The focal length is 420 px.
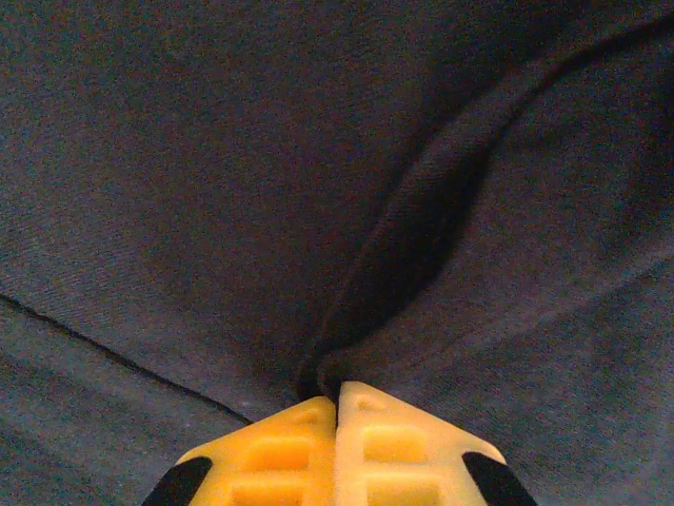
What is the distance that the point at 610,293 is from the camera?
10.1 cm

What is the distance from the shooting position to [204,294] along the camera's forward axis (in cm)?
10.0

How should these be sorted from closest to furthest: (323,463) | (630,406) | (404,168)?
(323,463), (404,168), (630,406)

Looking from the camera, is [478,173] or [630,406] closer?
[478,173]

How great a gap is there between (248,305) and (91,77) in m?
0.06

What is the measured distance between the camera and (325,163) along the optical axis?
0.284 ft

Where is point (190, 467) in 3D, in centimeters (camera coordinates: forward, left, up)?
(6.6, 2.3, -3.4)

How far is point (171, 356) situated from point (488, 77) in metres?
0.10

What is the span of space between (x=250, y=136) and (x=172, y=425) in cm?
8.4

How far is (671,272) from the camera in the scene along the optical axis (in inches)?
3.72

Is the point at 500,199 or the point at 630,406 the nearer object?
the point at 500,199

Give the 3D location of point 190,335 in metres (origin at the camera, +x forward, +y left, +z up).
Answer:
(0.105, 0.036, -0.021)

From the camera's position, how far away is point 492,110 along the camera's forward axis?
0.08 metres

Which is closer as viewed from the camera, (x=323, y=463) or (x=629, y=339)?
(x=323, y=463)

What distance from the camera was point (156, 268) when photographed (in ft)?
0.31

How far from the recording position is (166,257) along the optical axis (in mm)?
93

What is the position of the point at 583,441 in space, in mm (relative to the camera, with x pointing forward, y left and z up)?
(116, -71, -53)

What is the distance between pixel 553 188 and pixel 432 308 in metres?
0.04

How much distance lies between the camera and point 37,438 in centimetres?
11.9

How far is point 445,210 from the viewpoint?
0.09 meters

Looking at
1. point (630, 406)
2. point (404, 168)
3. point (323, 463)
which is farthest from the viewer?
point (630, 406)

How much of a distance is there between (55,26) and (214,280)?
0.06m

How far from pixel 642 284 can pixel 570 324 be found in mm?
19
